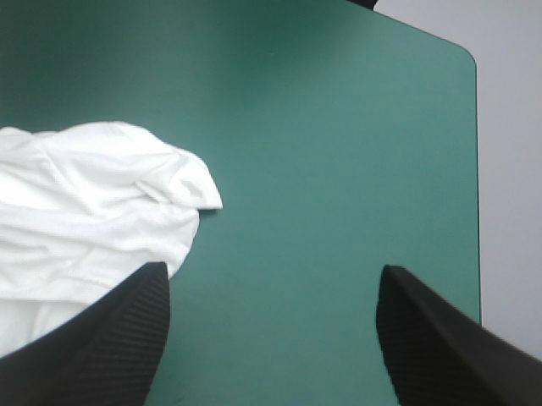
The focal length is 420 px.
Looking at point column 350, row 367 and point column 359, row 105, the camera sits closer to point column 350, row 367.
Measured from the camera, point column 45, row 49 is 0.427 metres away.
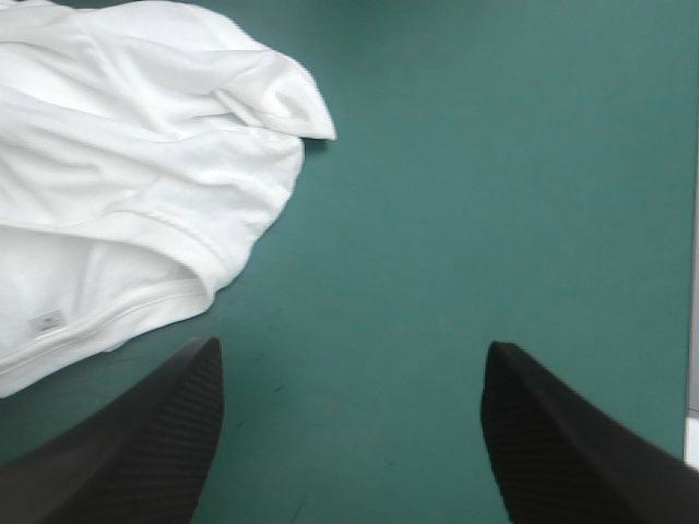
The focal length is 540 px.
Looking at point column 20, row 82 and point column 191, row 420, the camera sits closer to point column 191, row 420.
Measured from the camera, point column 310, row 394 is 0.353 metres away.
